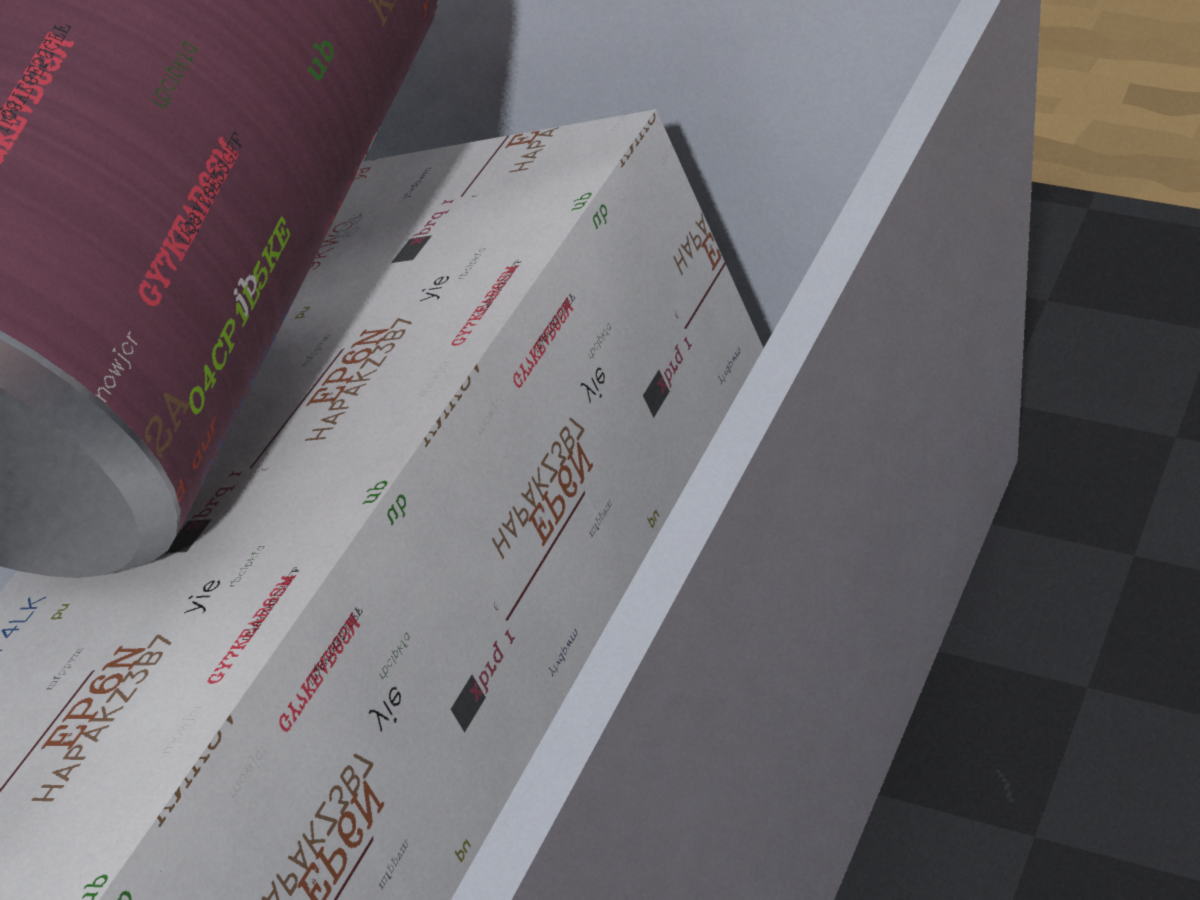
farther item, the surface at (1151, 62) vs the surface at (753, 384)	The surface at (1151, 62)
the surface at (74, 393) depth (from camera)	0.29 m
lens-to-surface at (141, 595) distance	0.32 m
the surface at (266, 86) camera depth	0.31 m
depth at the surface at (95, 665)	0.31 m
the surface at (9, 573) camera distance	0.44 m
Euclidean the surface at (9, 573)–the surface at (95, 665)	0.14 m
